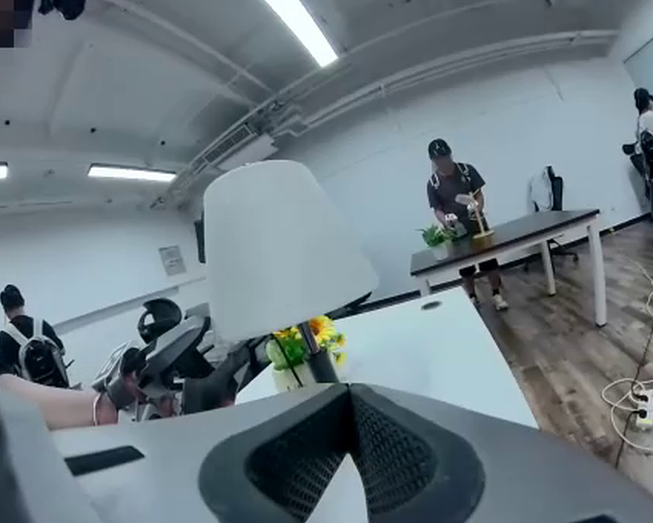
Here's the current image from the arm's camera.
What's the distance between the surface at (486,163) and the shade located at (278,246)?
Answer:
About 11.1 feet.
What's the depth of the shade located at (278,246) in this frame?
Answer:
About 0.7 feet.
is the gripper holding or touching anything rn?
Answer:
Nothing that I can see
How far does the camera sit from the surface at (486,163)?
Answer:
About 8.3 feet.
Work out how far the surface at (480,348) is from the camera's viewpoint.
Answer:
About 1.2 feet.
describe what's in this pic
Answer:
A wide-angle view over a dark gripper shows a white-shaded lamp and a pot of yellow flowers on a white table, with a person in a cap working at a dark-topped table behind and other people at the edges of the room.
